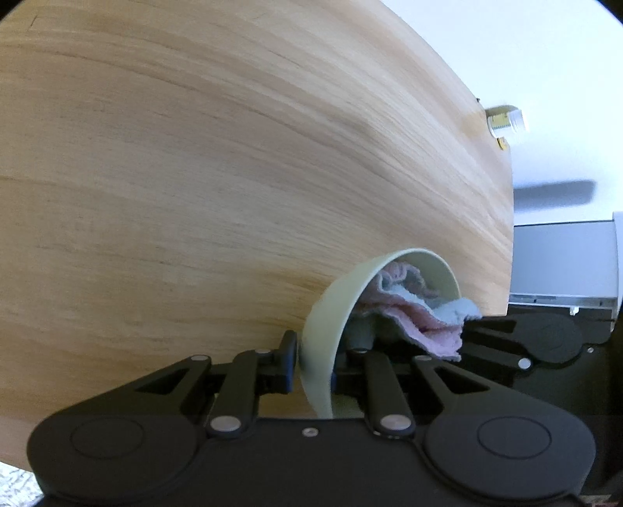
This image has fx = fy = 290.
how far away is the spot at column 294, row 268 from the camera in this shot
A rough figure will do.
0.18m
What's the range from the camera to the spot at column 483, row 290? A rough figure will do.
0.39m
Give me the range from the camera to the spot at column 335, row 188. A rough figure will do.
0.20m
Which is further off, the spot at column 304, row 262 or the spot at column 528, row 180?
the spot at column 528, row 180
